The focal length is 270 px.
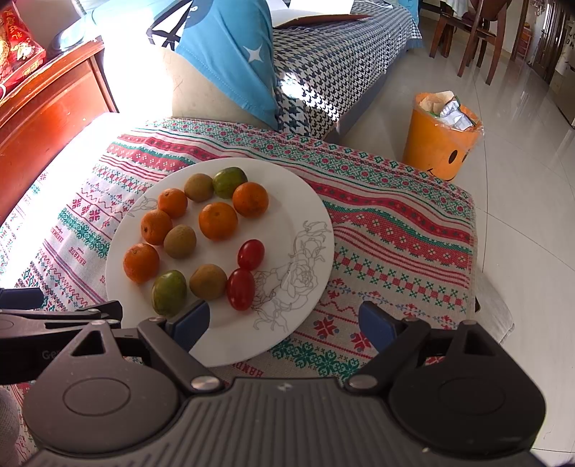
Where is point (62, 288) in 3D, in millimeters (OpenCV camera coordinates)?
(-236, 50, 209)

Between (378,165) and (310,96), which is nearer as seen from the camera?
(378,165)

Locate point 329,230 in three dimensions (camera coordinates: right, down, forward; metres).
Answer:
(0.037, -0.009, 0.213)

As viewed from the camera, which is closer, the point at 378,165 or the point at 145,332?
the point at 145,332

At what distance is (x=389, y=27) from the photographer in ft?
2.475

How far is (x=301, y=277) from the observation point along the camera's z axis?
0.196 metres

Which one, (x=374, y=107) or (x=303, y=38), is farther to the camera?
(x=374, y=107)

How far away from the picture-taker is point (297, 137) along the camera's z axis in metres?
0.301

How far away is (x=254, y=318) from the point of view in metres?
0.183

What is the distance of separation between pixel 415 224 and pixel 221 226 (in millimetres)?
172

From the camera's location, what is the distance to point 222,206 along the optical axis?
21.7 centimetres

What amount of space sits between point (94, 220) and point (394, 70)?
1609 millimetres

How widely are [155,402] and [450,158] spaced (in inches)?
27.47

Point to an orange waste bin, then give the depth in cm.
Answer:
(440, 142), 51.4 cm

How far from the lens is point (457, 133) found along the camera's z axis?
1.549 ft

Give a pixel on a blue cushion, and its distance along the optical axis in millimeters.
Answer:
[230,54], 239 millimeters

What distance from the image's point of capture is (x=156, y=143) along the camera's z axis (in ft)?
1.028

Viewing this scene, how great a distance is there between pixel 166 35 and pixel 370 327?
36.6 cm

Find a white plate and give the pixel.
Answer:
[287, 201]

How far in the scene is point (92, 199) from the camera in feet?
0.899
